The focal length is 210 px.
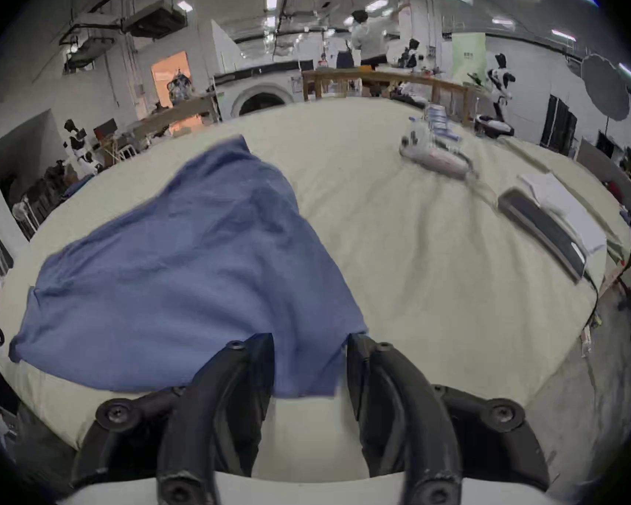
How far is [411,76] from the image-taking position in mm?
1138

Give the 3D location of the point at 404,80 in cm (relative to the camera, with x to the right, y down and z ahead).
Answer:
(69.7, -131.6, 115.7)

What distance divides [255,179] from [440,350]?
0.962 ft

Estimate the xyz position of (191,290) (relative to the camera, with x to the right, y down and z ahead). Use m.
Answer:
(-0.132, 0.042, 0.198)

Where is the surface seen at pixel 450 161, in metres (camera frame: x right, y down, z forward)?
(0.207, -0.136, 0.258)

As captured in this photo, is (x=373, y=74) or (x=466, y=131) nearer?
(x=466, y=131)

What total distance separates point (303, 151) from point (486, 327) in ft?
1.273

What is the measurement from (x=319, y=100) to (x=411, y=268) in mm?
1046

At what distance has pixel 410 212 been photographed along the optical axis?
223mm

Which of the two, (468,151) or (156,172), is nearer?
(468,151)

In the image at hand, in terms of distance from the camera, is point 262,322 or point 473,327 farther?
point 262,322

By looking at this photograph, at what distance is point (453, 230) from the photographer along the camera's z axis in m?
0.197

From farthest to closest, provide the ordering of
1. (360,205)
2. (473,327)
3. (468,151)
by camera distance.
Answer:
(468,151) → (360,205) → (473,327)

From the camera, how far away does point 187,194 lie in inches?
10.91

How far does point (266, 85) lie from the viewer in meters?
1.073

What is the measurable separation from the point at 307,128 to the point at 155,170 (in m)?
0.449

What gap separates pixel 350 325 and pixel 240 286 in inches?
4.53

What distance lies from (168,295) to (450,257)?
300mm

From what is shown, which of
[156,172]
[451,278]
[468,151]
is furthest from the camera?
[156,172]

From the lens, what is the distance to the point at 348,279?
176mm

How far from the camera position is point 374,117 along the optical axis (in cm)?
55.4

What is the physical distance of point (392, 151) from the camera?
343 millimetres

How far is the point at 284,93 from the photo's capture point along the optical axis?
3.772 feet
